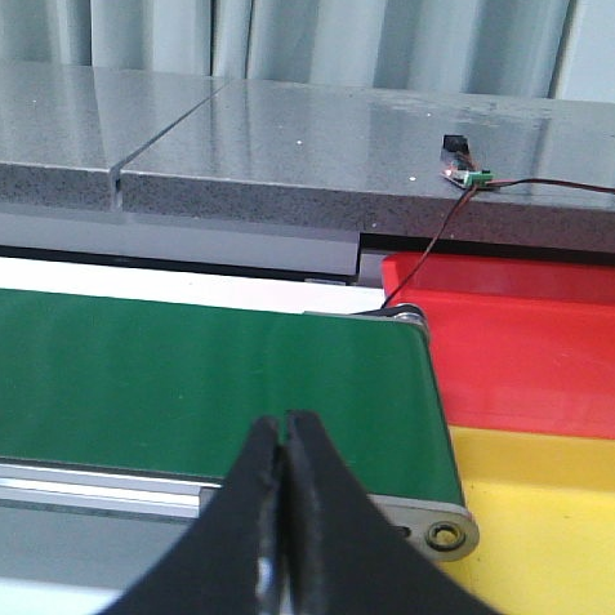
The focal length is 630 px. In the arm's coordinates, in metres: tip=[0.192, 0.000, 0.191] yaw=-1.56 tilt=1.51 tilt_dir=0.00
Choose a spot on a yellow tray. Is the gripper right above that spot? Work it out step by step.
Yellow tray: pixel (592, 525)
Where the gripper would land: below the picture
Gap right in the picture ≈ 0.167 m
Gap up in the picture ≈ 0.169 m
Picture right, in the arm's axes = (cos(yaw), sin(yaw)) = (cos(-1.56), sin(-1.56)) = (0.011, -1.000)
Picture up, in the arm's axes = (-sin(yaw), cos(yaw)) = (1.000, 0.011)
Move = gap right * picture right + gap up * picture up = 0.167 * (0.011, -1.000) + 0.169 * (1.000, 0.011) = (0.171, -0.165) m
Target = tip + move = (0.192, 0.000) + (0.171, -0.165) = (0.363, -0.165) m
Length of the move = sqrt(0.171^2 + (-0.165)^2) = 0.238 m
Lined up (within 0.02 m)? 0.238 >= 0.02, so no
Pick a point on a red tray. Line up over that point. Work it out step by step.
Red tray: pixel (567, 364)
Where the gripper would land: below the picture
Gap right in the picture ≈ 0.222 m
Gap up in the picture ≈ 0.335 m
Picture right, in the arm's axes = (cos(yaw), sin(yaw)) = (cos(-1.56), sin(-1.56)) = (0.011, -1.000)
Picture up, in the arm's axes = (-sin(yaw), cos(yaw)) = (1.000, 0.011)
Move = gap right * picture right + gap up * picture up = 0.222 * (0.011, -1.000) + 0.335 * (1.000, 0.011) = (0.337, -0.218) m
Target = tip + move = (0.192, 0.000) + (0.337, -0.218) = (0.529, -0.218) m
Length of the move = sqrt(0.337^2 + (-0.218)^2) = 0.401 m
Lined up to begin with (within 0.02 m)? 0.401 >= 0.02, so no
